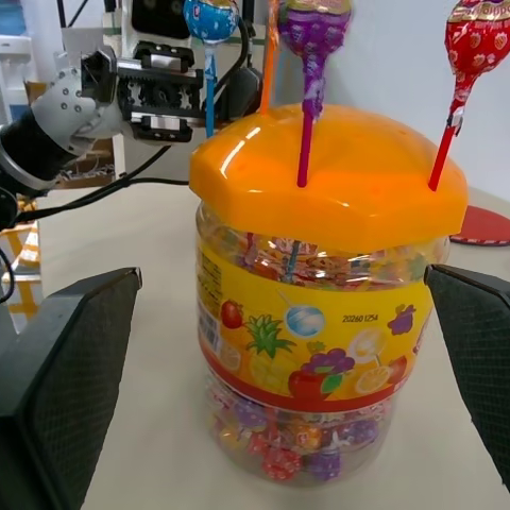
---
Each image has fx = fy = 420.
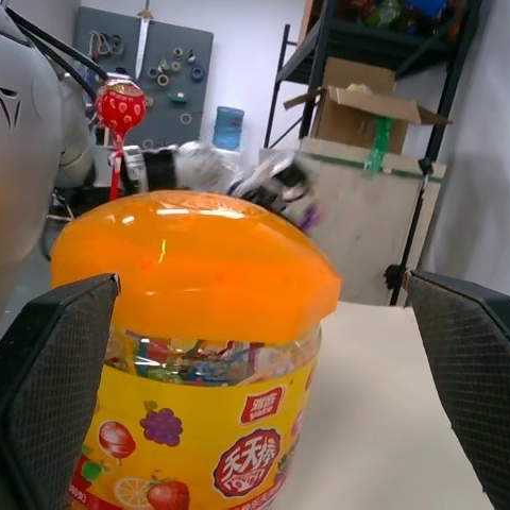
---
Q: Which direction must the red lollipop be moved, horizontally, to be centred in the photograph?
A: right
